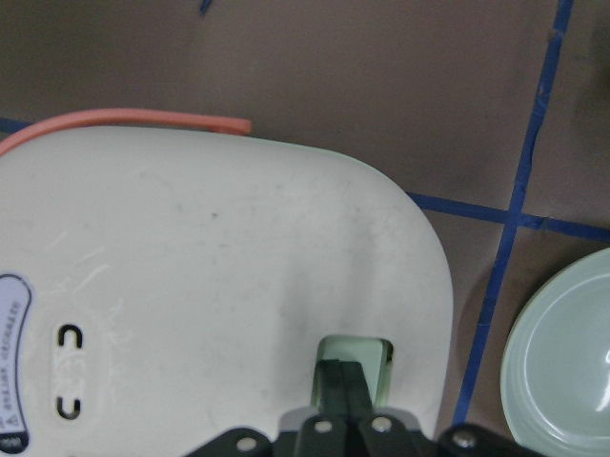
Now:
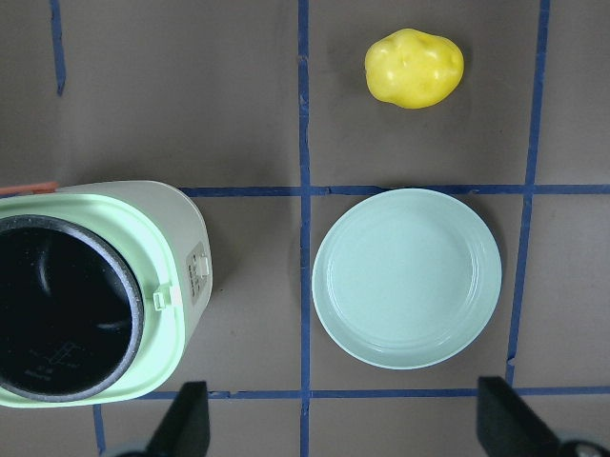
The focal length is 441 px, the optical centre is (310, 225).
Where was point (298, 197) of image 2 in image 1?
[501, 225]
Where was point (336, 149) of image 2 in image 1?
[570, 168]
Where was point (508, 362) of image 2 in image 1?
out of view
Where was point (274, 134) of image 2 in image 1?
[491, 131]
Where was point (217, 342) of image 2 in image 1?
hidden
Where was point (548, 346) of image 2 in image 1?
out of view
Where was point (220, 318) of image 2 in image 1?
hidden
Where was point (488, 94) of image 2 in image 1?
out of view
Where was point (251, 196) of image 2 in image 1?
[436, 211]
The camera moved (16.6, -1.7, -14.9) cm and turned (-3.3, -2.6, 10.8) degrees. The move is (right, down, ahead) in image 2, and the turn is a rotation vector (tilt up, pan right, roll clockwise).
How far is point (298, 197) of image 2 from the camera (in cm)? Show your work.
Match in image 1: (501, 225)
Lens distortion: small
Corrected for the turn = (501, 225) rotated by (3.3, 2.6, -10.8) degrees = (520, 161)
Parallax in x = 520 − 298 = 222 px
Pixels from centre = 520 − 310 = 210 px
Depth = (focal length × move right − pixels from centre × move ahead) / parallax = (441 × 16.6 − 210 × (-14.9)) / 222 = (7320.6 − (-3129)) / 222 = 10449.6 / 222 = 47.1 cm
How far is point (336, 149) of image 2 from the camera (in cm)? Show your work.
Match in image 1: (570, 168)
Lens distortion: small
Corrected for the turn = (570, 168) rotated by (3.3, 2.6, -10.8) degrees = (583, 88)
Parallax in x = 583 − 336 = 247 px
Pixels from centre = 583 − 310 = 273 px
Depth = (focal length × move right − pixels from centre × move ahead) / parallax = (441 × 16.6 − 273 × (-14.9)) / 247 = (7320.6 − (-4067.7)) / 247 = 11388.3 / 247 = 46.1 cm
